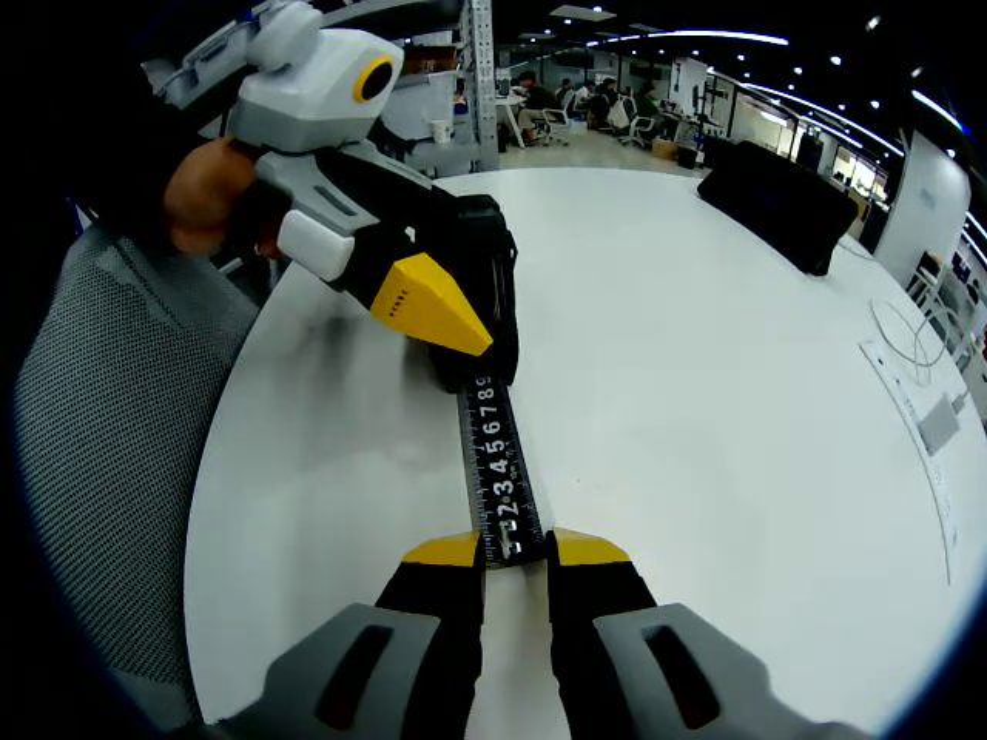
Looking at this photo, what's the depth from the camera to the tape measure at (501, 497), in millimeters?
~120 millimeters.
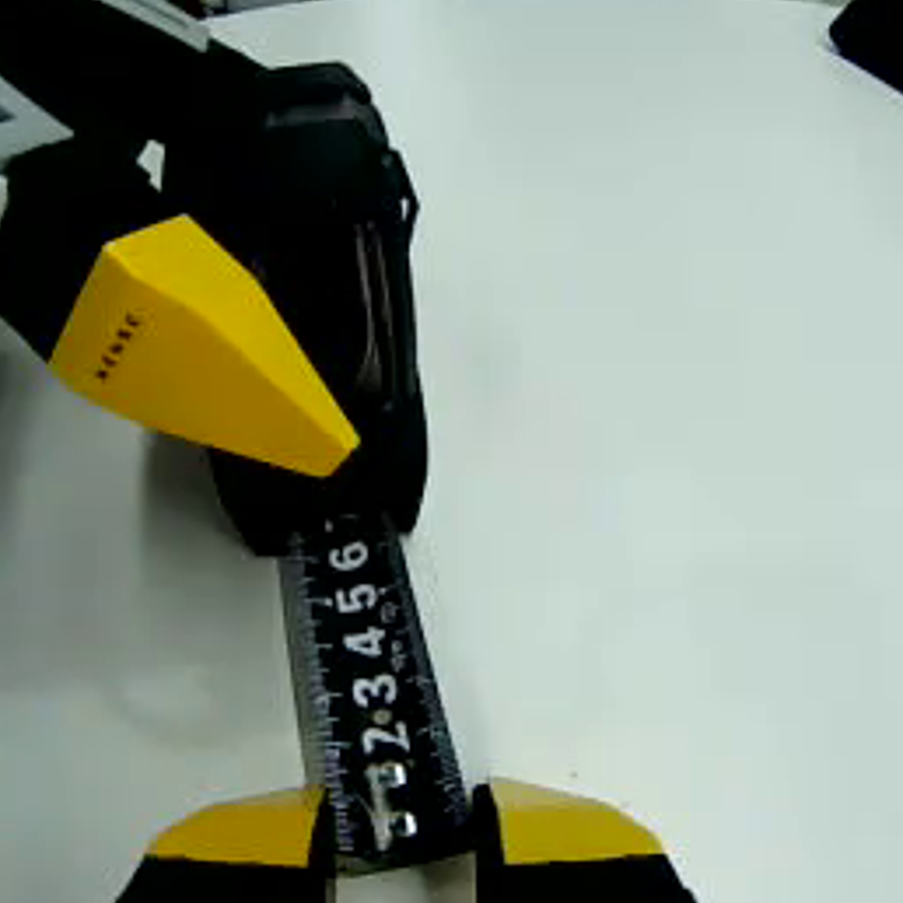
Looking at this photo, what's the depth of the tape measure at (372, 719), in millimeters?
~119 millimeters.
